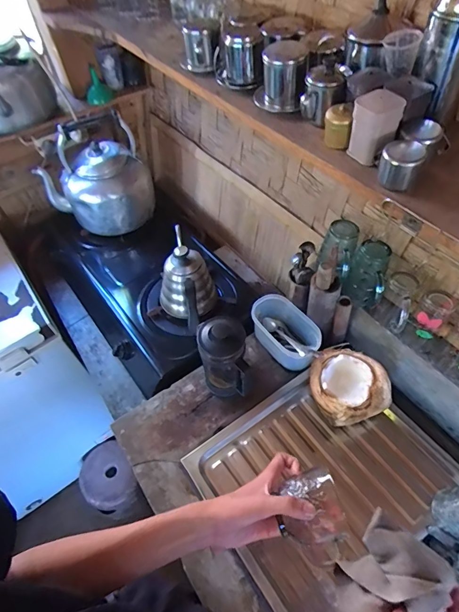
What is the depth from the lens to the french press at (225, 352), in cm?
74.6
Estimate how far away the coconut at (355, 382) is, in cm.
73.3
